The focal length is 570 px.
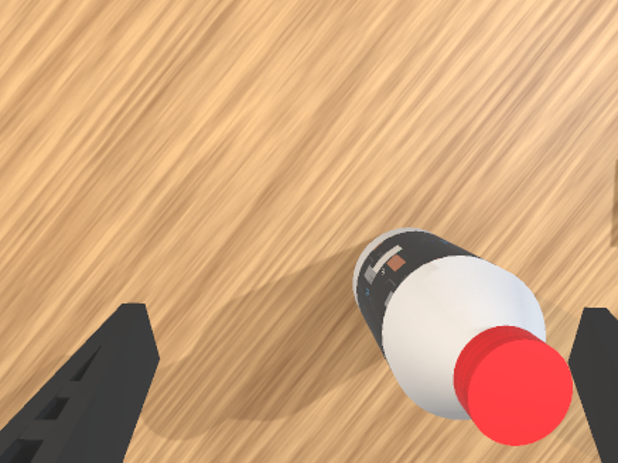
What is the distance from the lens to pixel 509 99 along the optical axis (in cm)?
27.9

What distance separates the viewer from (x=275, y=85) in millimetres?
273

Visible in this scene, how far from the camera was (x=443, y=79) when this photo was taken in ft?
0.905

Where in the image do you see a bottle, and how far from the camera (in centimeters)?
[461, 336], 16.6 centimeters

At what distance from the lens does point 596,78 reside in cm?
27.9

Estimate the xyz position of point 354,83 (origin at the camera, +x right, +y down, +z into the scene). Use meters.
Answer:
(0.022, -0.072, 0.274)

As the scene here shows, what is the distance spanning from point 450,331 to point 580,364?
0.207ft

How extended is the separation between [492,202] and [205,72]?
0.155 m

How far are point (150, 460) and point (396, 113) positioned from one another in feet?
0.693

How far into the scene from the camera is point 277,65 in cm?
27.1

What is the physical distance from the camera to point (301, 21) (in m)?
0.269

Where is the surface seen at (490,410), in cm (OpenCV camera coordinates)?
(4.9, 4.8, 14.9)

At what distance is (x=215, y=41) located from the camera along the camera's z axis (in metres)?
0.269

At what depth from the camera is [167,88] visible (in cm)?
27.0
